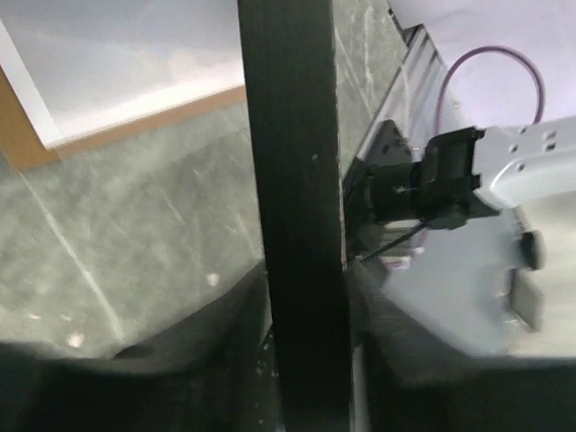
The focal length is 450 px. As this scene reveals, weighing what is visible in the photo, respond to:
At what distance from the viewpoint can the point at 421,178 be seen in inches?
17.29

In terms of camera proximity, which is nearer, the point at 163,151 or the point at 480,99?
the point at 163,151

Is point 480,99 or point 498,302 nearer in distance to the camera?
point 480,99

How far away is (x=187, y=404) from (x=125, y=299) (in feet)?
0.87

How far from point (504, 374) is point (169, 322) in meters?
0.33

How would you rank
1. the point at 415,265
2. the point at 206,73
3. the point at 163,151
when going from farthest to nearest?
the point at 415,265 > the point at 206,73 > the point at 163,151

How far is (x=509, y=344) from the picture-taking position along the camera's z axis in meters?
0.82

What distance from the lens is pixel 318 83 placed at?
0.09 m

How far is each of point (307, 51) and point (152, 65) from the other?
0.28 metres

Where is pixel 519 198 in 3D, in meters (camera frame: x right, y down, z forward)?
(0.199, -0.015, 0.372)

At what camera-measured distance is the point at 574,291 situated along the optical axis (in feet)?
4.07

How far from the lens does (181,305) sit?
345 millimetres

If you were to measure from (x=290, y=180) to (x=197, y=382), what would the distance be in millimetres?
43

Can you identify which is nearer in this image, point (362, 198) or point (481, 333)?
point (362, 198)

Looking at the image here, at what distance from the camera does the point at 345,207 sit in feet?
1.56

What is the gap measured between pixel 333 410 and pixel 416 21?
2.116 ft

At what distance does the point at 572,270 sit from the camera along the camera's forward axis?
118.4 centimetres

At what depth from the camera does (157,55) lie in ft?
1.11

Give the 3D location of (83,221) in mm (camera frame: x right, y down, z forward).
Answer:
(-130, 3, 300)

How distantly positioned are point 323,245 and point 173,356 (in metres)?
0.04

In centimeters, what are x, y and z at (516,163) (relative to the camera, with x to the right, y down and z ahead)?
(19.2, -4.4, 36.1)

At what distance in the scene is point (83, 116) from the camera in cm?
29.7

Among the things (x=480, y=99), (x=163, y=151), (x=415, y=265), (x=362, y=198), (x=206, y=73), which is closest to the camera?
(x=163, y=151)
